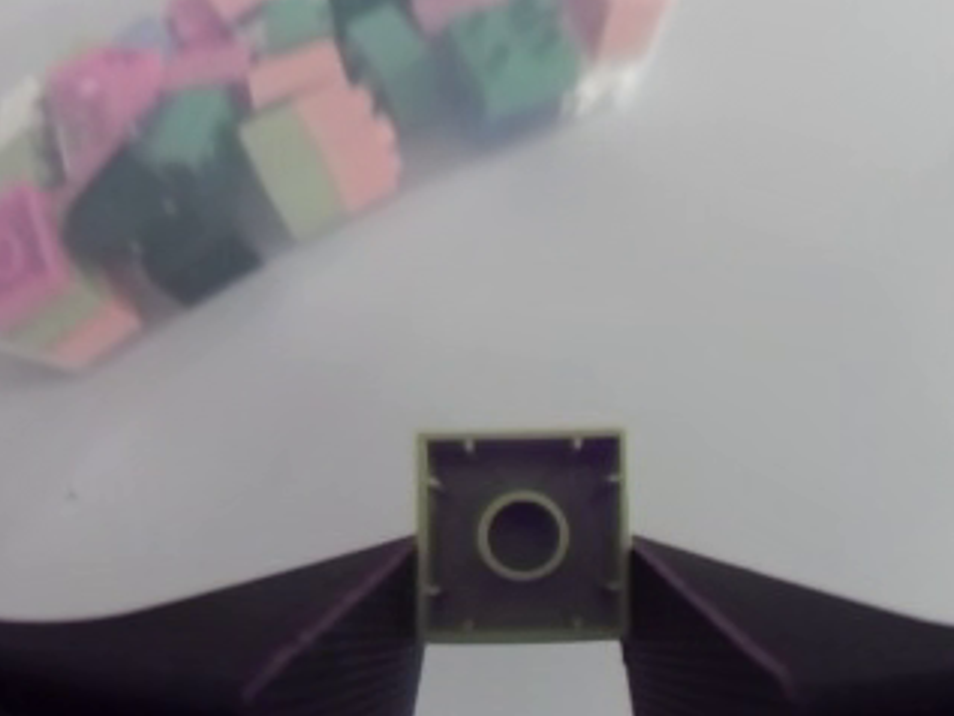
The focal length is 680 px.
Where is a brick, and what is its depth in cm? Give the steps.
Location: (525, 485)
Endpoints: (416, 536), (627, 536)
Size in pixels = 627 - 416 = 211 px
True size ≈ 3.1 cm
Distance = focal length × true size / size in pixels = 680 × 3.1 / 211 = 10.0 cm
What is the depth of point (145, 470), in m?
0.193
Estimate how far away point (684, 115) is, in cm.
23.4
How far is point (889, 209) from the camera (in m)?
0.222
